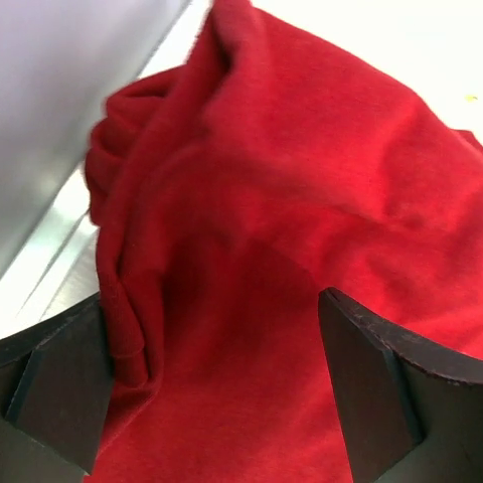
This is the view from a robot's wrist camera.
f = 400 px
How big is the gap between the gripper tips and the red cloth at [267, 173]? The red cloth at [267, 173] is 46 millimeters away.
